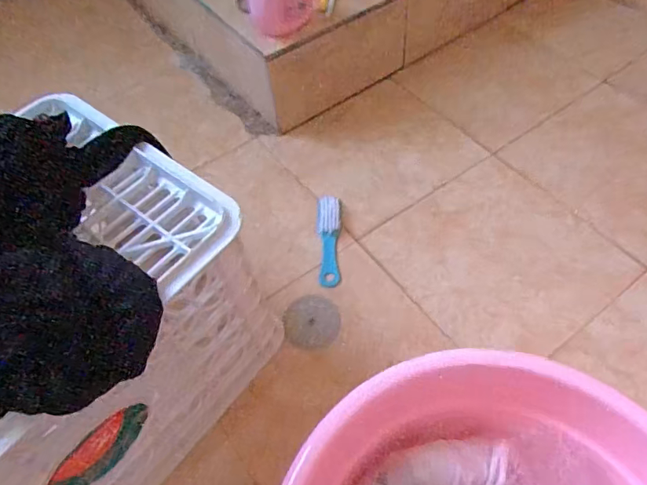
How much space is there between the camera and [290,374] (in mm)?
631

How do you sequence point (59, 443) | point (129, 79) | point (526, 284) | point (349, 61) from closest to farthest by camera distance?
point (59, 443) < point (526, 284) < point (349, 61) < point (129, 79)

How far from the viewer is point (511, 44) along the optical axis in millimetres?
1002

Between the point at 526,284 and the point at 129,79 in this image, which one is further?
the point at 129,79

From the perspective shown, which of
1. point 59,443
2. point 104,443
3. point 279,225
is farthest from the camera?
point 279,225

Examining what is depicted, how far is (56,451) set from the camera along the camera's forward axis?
16.40 inches

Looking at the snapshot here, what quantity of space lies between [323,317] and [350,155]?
0.321 meters

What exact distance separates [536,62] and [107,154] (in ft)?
2.752

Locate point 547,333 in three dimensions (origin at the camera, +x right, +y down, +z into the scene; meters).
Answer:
(0.299, 0.122, 0.644)

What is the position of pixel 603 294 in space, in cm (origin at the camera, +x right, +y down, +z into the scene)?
(39.4, 7.4, 67.8)

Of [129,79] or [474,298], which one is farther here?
[129,79]

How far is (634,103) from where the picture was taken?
3.002 ft

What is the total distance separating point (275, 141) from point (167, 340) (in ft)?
1.694

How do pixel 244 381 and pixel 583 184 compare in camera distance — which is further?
pixel 583 184

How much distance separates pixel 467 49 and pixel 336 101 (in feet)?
0.992

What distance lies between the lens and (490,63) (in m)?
0.968

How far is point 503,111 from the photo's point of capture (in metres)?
0.896

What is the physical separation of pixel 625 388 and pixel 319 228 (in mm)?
463

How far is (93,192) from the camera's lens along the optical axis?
1.603 ft

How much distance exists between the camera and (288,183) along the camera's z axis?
32.46 inches

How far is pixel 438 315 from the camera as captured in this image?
0.658m

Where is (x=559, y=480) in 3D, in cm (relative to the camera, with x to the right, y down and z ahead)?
(23.5, 23.8, 48.1)

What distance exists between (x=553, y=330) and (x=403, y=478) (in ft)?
1.011
